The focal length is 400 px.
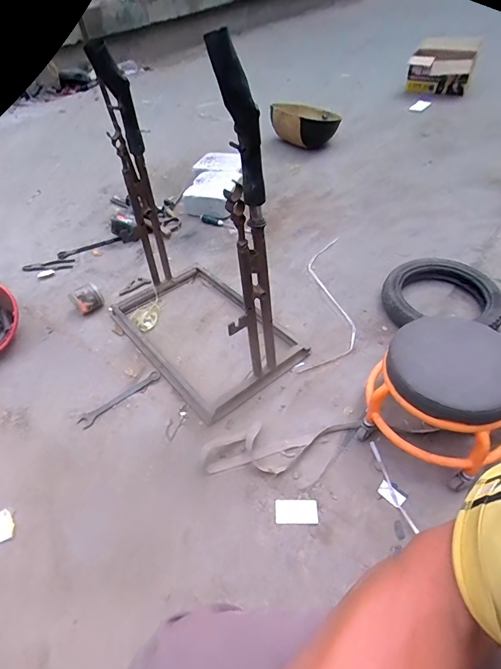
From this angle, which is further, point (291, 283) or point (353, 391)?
point (291, 283)

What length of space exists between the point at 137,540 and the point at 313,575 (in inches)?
14.12

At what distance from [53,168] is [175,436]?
1587 mm

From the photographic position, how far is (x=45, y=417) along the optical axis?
3.461ft

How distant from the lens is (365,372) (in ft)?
3.619

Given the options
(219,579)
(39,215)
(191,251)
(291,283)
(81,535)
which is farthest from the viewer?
(39,215)

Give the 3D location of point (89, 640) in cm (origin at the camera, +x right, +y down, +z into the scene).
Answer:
(-29.2, 55.4, 73.5)

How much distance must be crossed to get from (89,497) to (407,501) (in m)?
0.692

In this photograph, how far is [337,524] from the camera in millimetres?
846

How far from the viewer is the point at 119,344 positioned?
3.940ft

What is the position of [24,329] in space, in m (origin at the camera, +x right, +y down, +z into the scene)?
(-0.699, -0.017, 1.251)

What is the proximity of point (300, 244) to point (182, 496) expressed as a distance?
91.8cm

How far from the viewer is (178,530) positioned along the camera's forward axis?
83.7 cm

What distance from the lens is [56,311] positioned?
4.304 feet

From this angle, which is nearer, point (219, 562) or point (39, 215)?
point (219, 562)

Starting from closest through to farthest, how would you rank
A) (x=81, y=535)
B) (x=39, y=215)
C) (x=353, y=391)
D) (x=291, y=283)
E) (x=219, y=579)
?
(x=219, y=579), (x=81, y=535), (x=353, y=391), (x=291, y=283), (x=39, y=215)

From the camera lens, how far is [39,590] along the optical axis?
0.787 m

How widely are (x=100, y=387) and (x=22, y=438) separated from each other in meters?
0.218

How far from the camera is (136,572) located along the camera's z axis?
798 mm

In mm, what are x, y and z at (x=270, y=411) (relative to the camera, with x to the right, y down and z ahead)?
(50, 194, 1029)

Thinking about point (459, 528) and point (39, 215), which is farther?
point (39, 215)

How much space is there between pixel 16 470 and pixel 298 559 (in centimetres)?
67.7

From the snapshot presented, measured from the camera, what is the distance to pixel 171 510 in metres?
0.867
